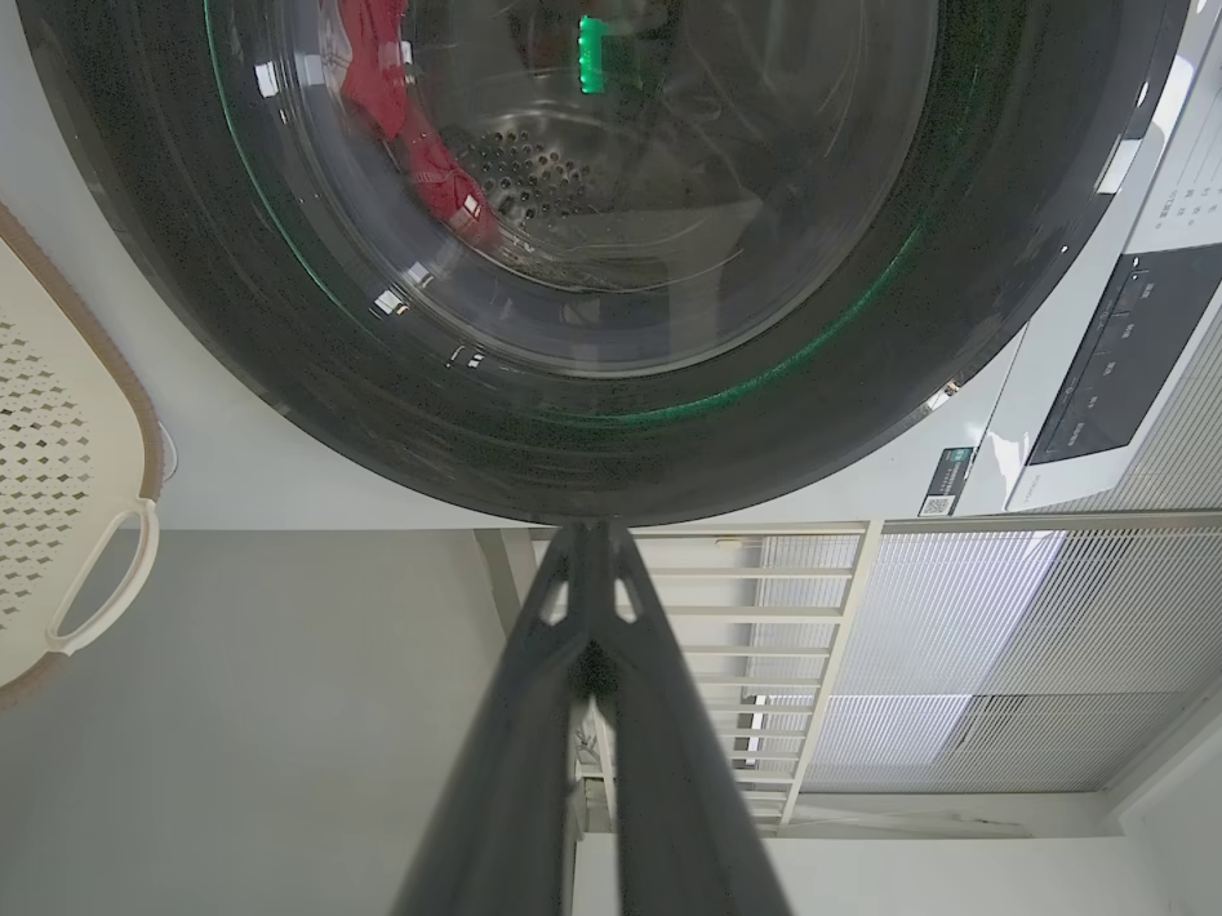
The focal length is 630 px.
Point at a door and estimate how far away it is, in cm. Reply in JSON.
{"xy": [190, 311], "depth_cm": 34.7}
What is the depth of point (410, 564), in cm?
132.8
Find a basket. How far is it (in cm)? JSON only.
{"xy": [23, 413], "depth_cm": 42.3}
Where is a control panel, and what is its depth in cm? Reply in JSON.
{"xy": [1131, 347], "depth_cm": 38.9}
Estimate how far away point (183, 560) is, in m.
0.68
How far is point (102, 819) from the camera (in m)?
0.56
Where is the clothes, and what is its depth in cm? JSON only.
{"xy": [382, 65], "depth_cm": 35.4}
